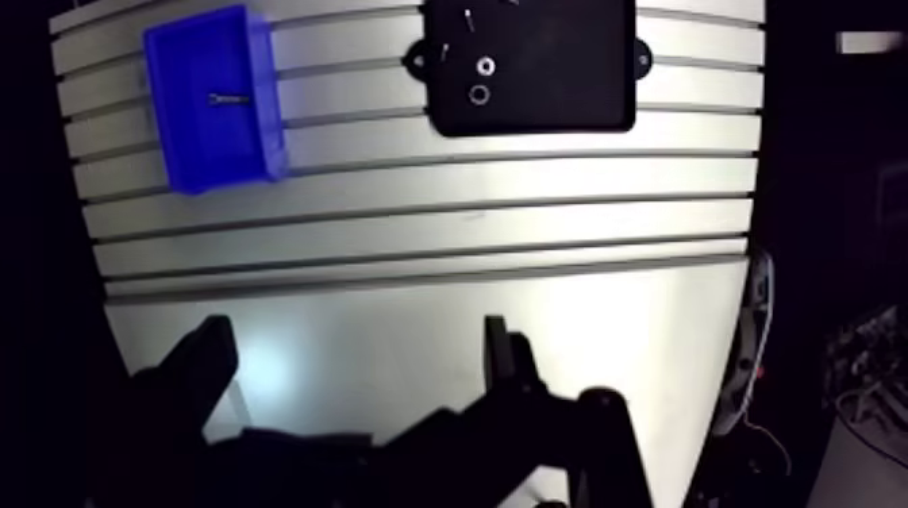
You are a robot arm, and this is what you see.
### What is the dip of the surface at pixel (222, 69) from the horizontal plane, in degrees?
2

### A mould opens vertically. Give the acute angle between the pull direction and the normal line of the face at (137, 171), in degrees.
0

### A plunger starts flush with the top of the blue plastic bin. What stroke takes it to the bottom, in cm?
7

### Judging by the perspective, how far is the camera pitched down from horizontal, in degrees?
69

